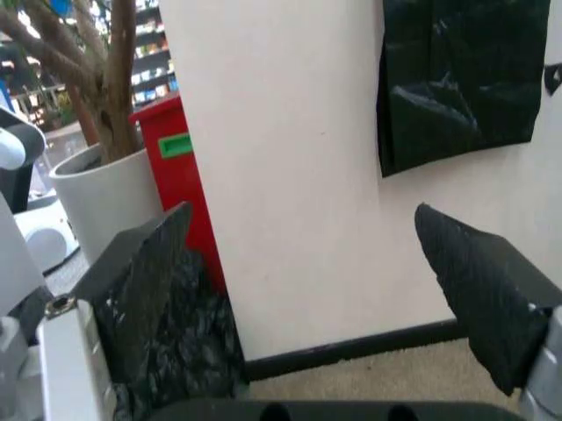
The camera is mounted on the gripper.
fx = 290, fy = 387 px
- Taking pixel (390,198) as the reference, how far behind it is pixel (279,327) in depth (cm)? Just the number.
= 11.5
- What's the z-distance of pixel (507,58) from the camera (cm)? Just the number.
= 51.9
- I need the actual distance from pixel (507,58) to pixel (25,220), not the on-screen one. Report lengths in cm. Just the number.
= 201.7
